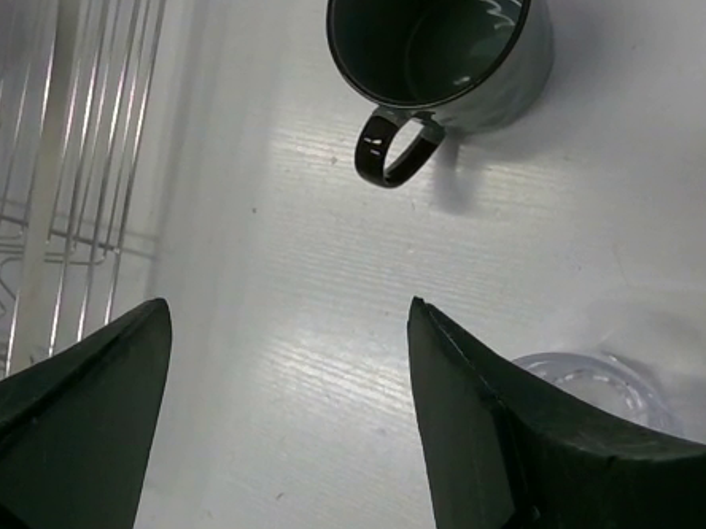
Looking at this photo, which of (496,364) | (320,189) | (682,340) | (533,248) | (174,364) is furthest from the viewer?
(174,364)

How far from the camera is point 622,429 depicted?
7.8 cm

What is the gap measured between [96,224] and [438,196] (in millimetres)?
255

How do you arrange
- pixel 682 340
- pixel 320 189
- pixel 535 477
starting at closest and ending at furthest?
pixel 535 477 → pixel 682 340 → pixel 320 189

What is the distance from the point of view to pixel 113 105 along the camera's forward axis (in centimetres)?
45.1

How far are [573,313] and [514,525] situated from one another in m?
0.261

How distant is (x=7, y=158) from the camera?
0.504 meters

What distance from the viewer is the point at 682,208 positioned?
0.298 meters

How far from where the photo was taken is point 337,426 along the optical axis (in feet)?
1.226

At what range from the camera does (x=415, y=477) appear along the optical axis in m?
0.353

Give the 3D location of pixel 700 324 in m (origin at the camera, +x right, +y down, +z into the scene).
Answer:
(0.158, 0.027, 0.295)

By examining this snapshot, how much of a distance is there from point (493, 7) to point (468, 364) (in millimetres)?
280

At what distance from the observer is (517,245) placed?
0.329 m

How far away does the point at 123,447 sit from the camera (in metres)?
0.111

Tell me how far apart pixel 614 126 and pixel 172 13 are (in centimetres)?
30.2

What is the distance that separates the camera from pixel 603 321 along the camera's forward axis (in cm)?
31.2

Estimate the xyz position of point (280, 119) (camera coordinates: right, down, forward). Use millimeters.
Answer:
(-46, -92, 390)

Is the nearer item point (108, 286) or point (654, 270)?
point (654, 270)

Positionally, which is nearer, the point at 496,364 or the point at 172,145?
the point at 496,364

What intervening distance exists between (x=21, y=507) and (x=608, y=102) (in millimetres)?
309

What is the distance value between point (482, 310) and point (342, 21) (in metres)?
0.164

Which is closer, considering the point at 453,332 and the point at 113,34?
the point at 453,332

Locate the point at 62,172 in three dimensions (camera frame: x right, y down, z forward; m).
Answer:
(-0.229, -0.073, 0.475)
